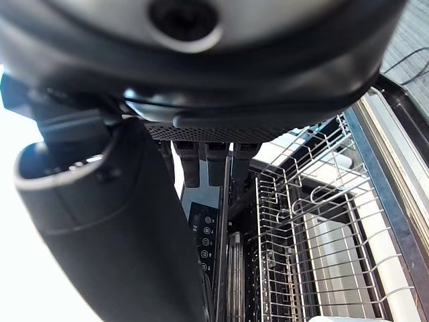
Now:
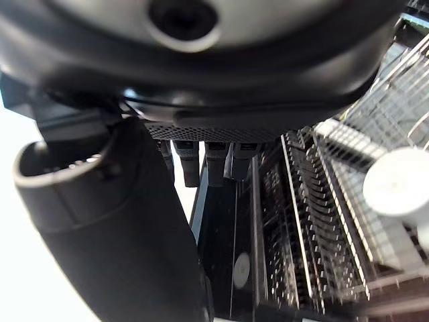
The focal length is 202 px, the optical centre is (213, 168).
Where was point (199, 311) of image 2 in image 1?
on the gripper
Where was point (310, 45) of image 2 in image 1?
on the gripper
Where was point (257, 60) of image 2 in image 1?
on the gripper
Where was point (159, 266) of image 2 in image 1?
on the gripper
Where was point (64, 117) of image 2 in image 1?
moved
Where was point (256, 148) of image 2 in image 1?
on the gripper
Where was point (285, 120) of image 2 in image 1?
on the gripper
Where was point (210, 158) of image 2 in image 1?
on the gripper
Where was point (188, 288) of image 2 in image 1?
on the gripper
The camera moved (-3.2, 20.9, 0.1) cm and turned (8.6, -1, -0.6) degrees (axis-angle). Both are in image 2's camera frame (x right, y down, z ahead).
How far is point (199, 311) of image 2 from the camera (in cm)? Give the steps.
Match in image 1: it moves with the camera, so can't triangulate
Estimated depth ≈ 8.2 cm
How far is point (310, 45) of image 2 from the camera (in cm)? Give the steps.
Match in image 1: it moves with the camera, so can't triangulate
Estimated depth ≈ 4.4 cm
